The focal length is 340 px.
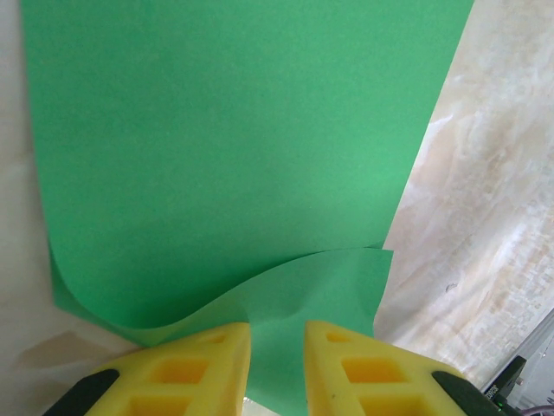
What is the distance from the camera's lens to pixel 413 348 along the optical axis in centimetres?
18.2

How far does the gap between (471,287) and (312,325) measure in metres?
0.161

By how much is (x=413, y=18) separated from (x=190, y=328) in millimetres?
95

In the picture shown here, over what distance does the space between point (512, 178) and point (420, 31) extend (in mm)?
124

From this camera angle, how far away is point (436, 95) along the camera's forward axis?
0.342ft

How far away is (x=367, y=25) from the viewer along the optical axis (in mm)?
78

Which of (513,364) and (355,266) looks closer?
(355,266)

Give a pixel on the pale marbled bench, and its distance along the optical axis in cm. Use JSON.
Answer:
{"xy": [485, 217], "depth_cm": 17.0}

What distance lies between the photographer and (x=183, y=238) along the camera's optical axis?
0.073 metres

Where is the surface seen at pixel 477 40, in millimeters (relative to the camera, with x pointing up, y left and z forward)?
(54, -65, 106)

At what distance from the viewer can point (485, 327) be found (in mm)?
265

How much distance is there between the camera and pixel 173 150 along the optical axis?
0.209 ft

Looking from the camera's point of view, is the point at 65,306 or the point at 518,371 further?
the point at 518,371

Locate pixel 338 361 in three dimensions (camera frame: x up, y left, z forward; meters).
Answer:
(-0.030, -0.013, 0.067)

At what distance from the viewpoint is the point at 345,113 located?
0.086 m

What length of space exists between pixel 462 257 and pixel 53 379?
0.581ft

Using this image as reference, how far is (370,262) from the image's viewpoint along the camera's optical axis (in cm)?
12.0

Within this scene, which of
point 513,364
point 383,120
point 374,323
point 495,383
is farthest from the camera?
point 513,364
